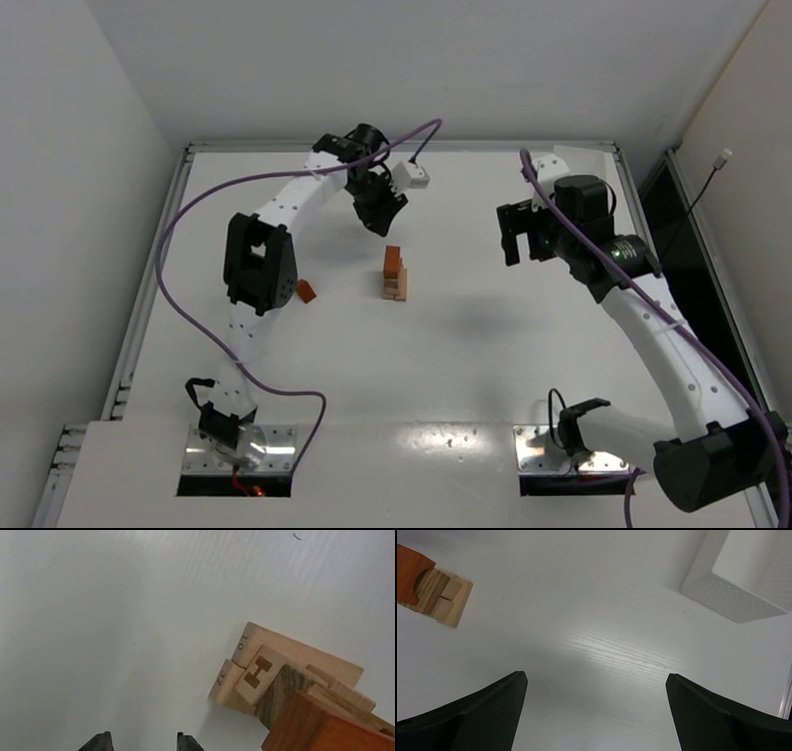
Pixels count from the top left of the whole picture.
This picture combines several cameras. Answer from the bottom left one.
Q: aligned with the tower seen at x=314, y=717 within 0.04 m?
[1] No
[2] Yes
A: [1] No
